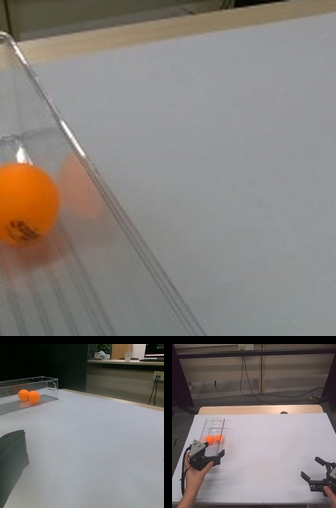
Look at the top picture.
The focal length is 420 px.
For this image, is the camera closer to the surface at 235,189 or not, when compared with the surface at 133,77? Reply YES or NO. YES
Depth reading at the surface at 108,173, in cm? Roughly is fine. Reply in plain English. Roughly 26 cm from the viewpoint.
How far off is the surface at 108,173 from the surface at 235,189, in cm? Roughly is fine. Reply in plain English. They're about 8 cm apart.
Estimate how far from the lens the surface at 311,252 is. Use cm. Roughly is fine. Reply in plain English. That's 23 cm.
